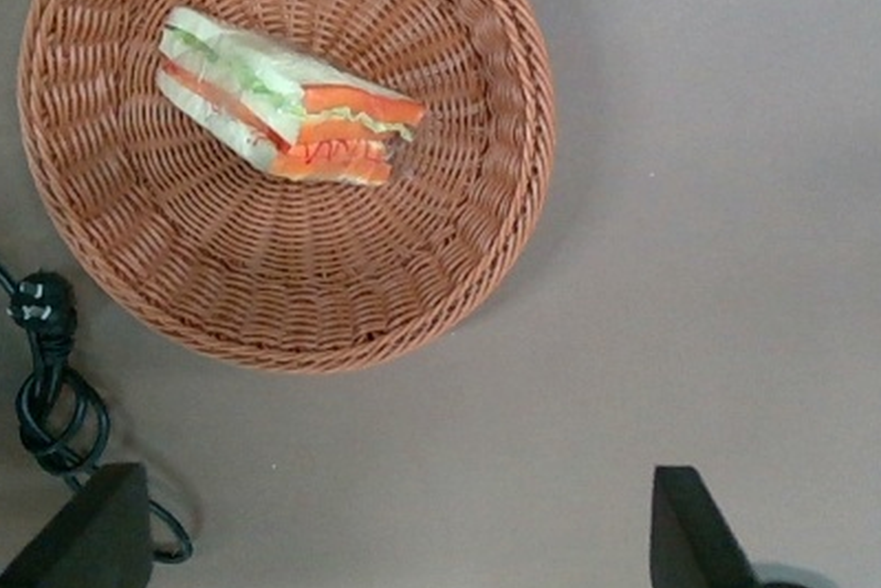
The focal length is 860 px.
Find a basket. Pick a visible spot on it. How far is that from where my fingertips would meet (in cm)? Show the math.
Where the fingertips would meet: at (407, 478), depth ≈ 16.3 cm
Basket: at (113, 194), depth ≈ 50.4 cm
Ahead = object depth - fingertip depth = 50.4 - 16.3 = 34.1 cm
Right of the fingertips ≈ -19.9 cm
Down from the fingertips ≈ -5.9 cm
Straight-line distance = sqrt(ahead^2 + right^2 + down^2) = sqrt(34.1^2 + (-19.9)^2 + (-5.9)^2) = 39.9 cm
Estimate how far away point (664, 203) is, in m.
0.519
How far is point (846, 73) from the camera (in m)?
0.493
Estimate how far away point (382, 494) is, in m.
0.585
